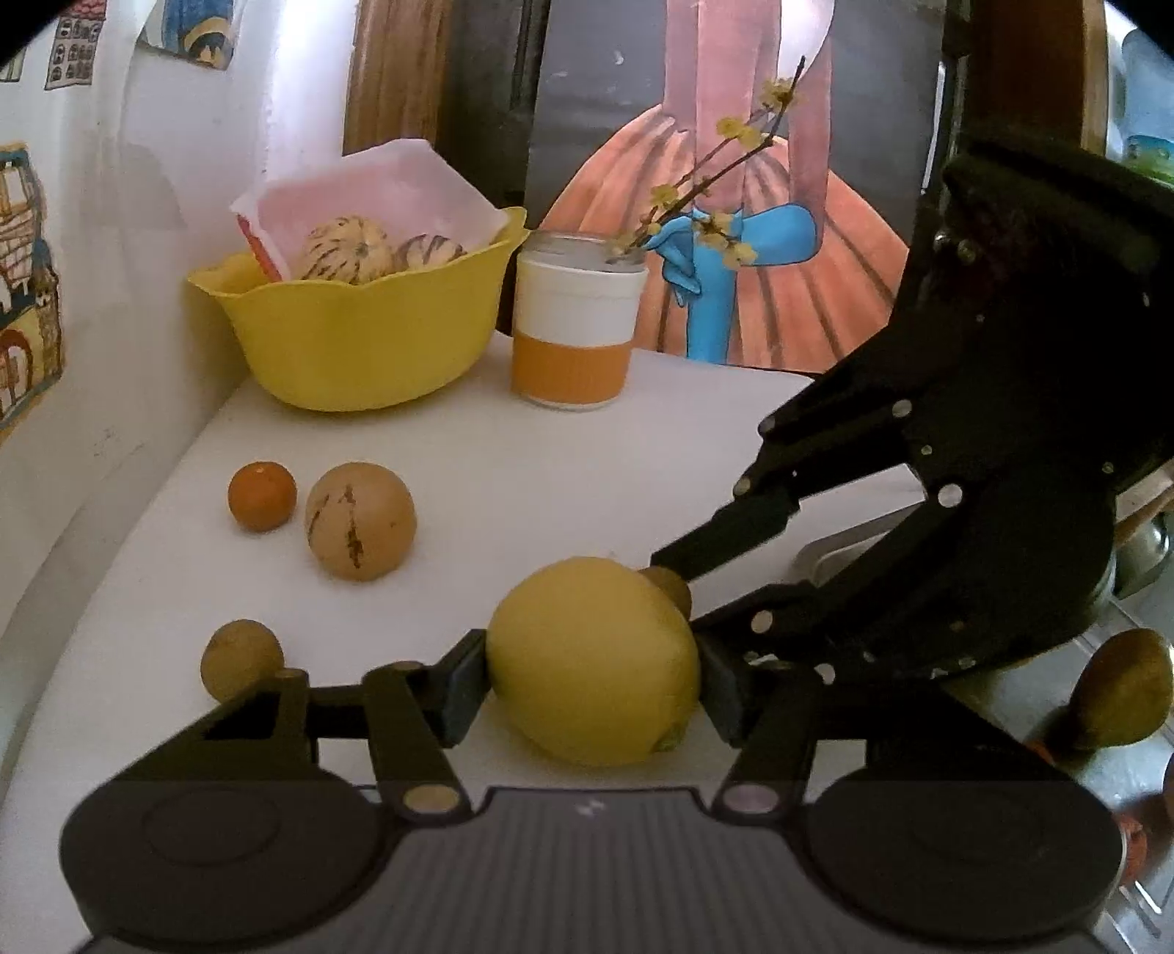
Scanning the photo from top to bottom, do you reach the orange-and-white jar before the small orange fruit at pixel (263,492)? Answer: Yes.
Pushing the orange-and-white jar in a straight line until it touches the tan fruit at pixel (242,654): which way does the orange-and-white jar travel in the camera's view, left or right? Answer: Left.
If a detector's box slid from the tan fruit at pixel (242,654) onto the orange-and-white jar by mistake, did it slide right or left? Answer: Right.
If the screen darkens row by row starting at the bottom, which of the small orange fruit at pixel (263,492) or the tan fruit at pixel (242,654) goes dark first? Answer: The tan fruit.
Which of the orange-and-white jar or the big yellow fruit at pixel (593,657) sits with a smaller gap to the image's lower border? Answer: The big yellow fruit.
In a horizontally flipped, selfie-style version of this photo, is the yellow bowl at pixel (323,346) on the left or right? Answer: Right.
